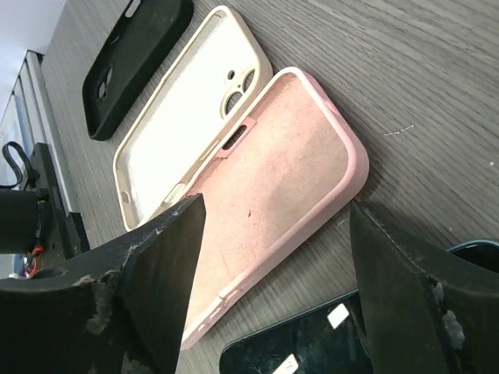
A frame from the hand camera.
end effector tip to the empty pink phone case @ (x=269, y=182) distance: 0.039 metres
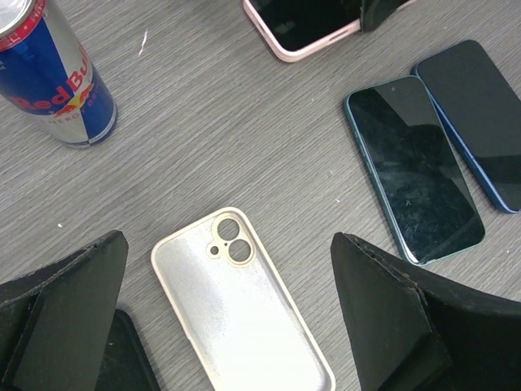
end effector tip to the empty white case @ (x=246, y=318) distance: 0.125 metres
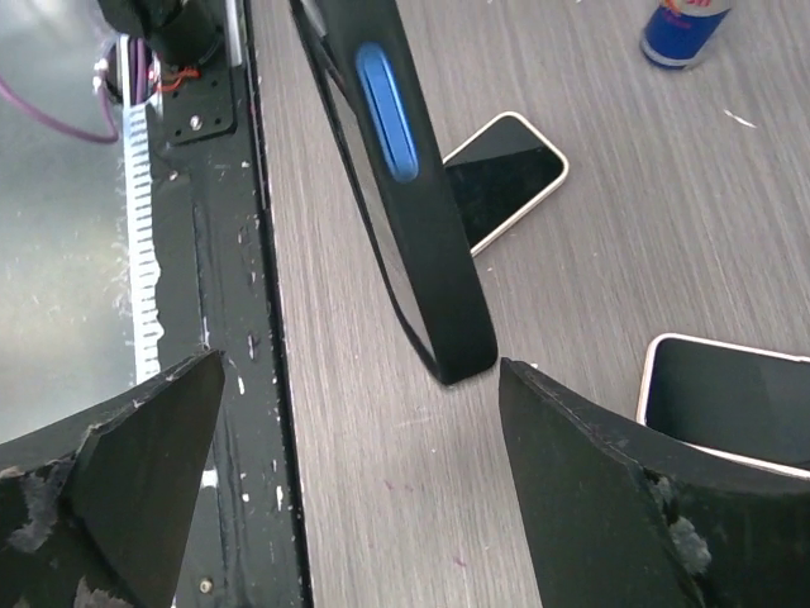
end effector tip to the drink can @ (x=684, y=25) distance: 0.379 metres
